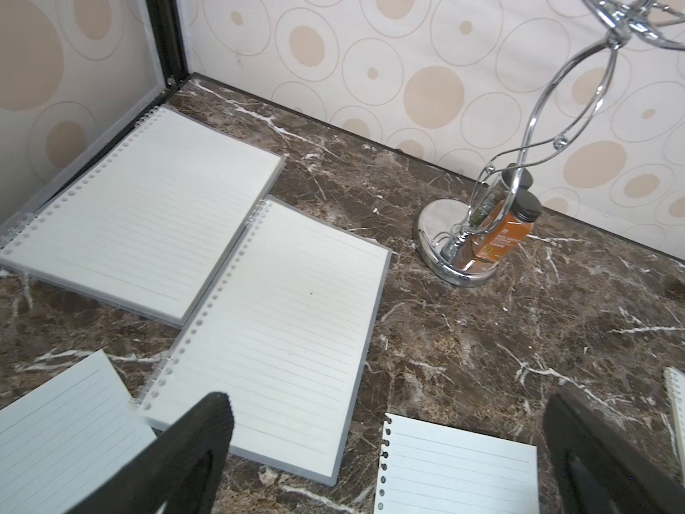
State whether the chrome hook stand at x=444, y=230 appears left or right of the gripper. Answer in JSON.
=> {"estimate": "right"}
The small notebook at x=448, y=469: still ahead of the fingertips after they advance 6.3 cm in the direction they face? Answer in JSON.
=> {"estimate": true}
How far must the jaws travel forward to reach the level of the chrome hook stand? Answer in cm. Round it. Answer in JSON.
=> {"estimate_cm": 37}
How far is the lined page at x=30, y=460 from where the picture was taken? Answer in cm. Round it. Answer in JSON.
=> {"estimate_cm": 24}
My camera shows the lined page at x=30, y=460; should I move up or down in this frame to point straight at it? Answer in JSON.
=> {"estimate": "down"}
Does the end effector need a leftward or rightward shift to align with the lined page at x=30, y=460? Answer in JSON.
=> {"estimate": "left"}
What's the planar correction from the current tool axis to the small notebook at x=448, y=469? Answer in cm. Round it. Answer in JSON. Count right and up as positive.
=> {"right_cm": 6, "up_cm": -27}
